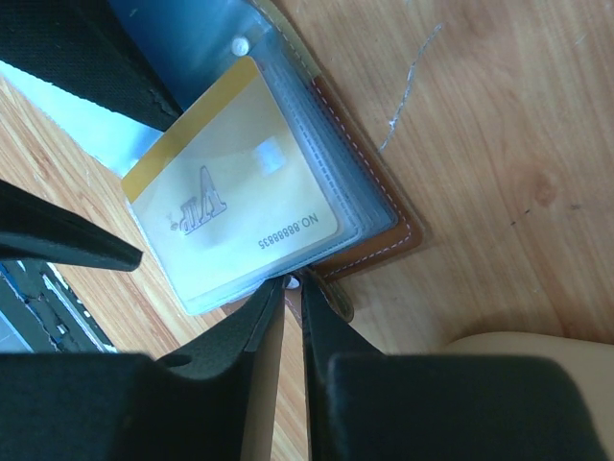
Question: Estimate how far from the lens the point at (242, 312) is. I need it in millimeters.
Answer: Approximately 104 millimeters.

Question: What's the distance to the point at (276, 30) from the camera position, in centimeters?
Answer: 11.4 centimeters.

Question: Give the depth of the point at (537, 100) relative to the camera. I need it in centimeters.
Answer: 9.6 centimeters or so.

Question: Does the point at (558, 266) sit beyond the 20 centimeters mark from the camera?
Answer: No

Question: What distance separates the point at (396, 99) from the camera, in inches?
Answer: Estimated at 4.4 inches.

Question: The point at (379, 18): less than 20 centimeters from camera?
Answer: Yes

